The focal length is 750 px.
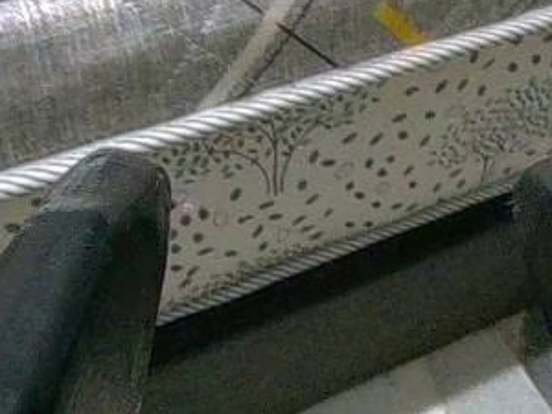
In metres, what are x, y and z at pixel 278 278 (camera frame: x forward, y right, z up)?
(0.435, 0.002, -0.040)

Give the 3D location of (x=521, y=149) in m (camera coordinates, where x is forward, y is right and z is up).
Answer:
(0.440, 0.145, 0.034)

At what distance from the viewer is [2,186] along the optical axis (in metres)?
0.279

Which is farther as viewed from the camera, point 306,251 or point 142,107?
point 306,251

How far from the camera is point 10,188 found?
0.920 ft

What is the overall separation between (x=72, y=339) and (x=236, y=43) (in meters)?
0.240

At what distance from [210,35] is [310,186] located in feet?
0.351

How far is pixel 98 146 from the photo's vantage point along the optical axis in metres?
0.287

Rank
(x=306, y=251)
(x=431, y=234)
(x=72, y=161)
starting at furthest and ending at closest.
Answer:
(x=431, y=234)
(x=306, y=251)
(x=72, y=161)

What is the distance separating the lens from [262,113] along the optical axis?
0.309m

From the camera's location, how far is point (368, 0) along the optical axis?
1.010ft

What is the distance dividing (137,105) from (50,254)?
8.78 inches

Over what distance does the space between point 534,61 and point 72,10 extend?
23.1 cm

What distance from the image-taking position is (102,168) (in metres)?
0.094

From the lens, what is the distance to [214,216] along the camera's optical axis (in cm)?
35.0

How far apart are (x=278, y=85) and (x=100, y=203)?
23.6 cm

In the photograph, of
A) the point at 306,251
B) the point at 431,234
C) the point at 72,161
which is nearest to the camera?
the point at 72,161

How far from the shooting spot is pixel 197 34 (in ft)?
0.930

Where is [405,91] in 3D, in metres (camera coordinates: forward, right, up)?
(0.343, 0.060, 0.054)

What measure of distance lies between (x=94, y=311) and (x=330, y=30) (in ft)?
0.837

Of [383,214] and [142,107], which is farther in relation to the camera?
[383,214]

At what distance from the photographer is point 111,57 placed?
0.274 meters

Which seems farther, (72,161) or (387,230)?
(387,230)
